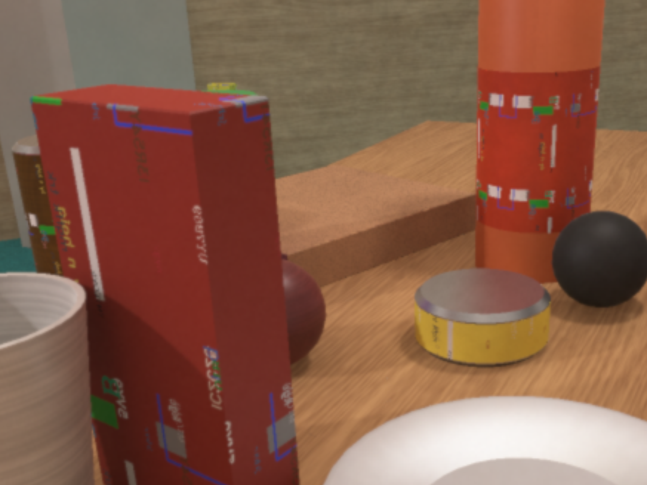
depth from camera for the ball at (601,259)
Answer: around 51.2 cm
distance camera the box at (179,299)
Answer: around 30.4 cm
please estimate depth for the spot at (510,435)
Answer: around 38.6 cm
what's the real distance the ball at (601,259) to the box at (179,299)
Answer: around 31.3 cm
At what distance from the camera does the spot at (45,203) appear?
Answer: around 56.3 cm
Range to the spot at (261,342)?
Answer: around 31.7 cm
